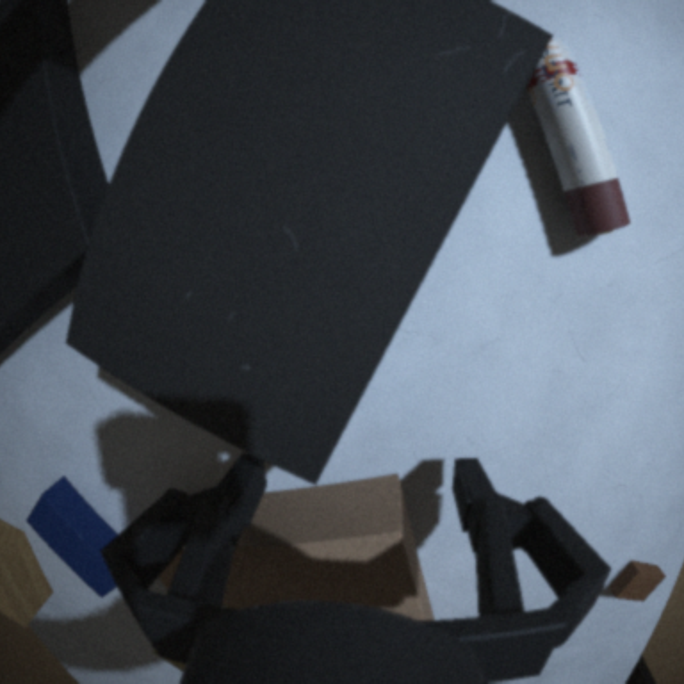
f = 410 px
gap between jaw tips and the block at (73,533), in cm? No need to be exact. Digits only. 16
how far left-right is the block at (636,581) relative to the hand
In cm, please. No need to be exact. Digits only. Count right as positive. 15
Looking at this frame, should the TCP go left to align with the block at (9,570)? yep
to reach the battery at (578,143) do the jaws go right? yep
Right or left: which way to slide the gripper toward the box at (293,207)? left
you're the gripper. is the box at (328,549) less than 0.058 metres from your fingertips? yep
